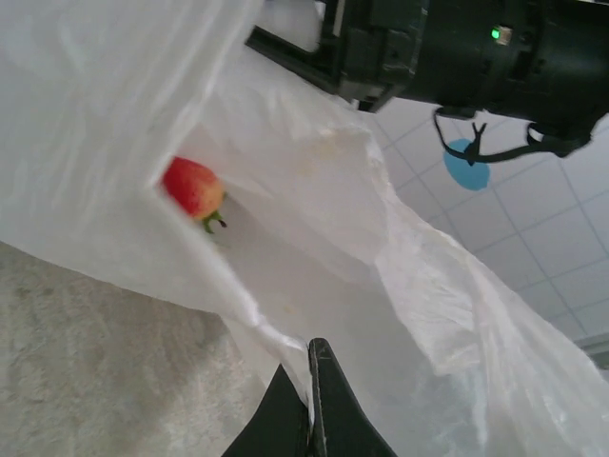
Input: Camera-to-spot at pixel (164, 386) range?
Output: 265 millimeters
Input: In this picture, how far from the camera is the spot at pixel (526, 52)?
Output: 167 millimeters
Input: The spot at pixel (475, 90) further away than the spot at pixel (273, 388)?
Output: yep
